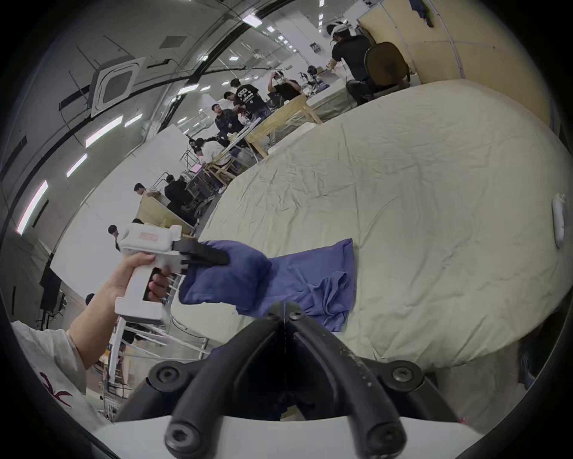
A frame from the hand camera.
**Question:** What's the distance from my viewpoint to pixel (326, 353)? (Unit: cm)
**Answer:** roughly 5.7 centimeters

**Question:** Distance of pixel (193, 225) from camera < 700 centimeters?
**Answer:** yes

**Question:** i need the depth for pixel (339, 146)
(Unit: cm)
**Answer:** roughly 62.2 centimeters

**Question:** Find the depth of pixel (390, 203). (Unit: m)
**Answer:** roughly 0.335 meters

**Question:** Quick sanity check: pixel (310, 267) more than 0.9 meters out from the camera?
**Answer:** no

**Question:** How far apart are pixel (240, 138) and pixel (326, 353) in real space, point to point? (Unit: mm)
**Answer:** roughly 1900 millimeters

